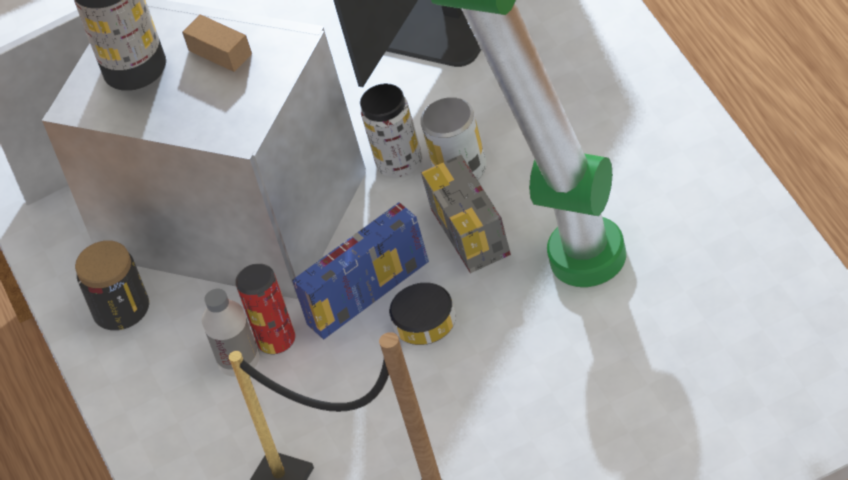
<question>How far is the bottle @ (228, 331) from me, looking through this camera?
A: 3.96 metres B: 8.19 metres</question>
<answer>A</answer>
<question>How far is the can @ (453, 133) from me, looking through this camera?
A: 4.10 metres B: 11.05 metres C: 6.73 metres D: 18.14 metres</question>
<answer>A</answer>
<question>How far is the jar @ (111, 285) from me, looking through this camera?
A: 2.02 metres B: 4.05 metres</question>
<answer>B</answer>
